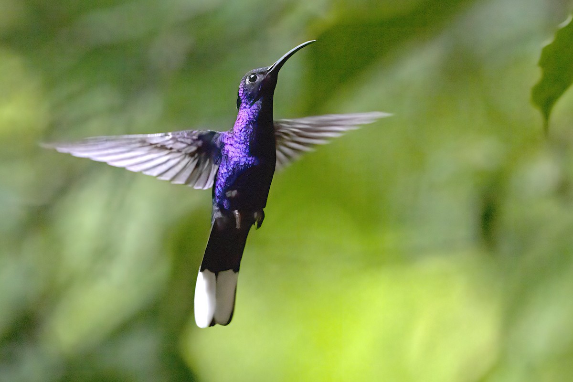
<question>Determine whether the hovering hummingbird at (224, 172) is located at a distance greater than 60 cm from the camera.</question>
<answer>No</answer>
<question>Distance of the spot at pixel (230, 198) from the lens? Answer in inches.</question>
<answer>~14.5 in</answer>
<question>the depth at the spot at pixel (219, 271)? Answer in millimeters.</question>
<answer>~392 mm</answer>
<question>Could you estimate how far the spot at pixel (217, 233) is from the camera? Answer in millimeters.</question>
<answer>~379 mm</answer>
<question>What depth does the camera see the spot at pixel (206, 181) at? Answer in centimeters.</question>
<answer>~38.0 cm</answer>
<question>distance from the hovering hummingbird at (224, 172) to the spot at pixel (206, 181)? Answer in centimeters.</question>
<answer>~1.6 cm</answer>
